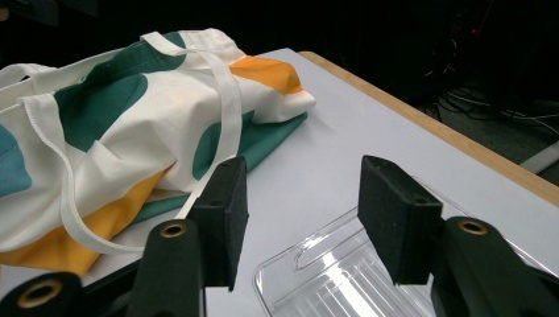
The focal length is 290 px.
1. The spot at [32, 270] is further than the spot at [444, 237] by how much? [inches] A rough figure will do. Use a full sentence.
The extra depth of the spot at [32, 270] over the spot at [444, 237] is 8 inches.
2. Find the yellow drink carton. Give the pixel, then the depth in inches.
I don't see any yellow drink carton in this image.
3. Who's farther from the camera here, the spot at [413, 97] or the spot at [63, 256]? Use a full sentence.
When the spot at [413, 97] and the spot at [63, 256] are compared by camera distance, the farther is the spot at [413, 97].
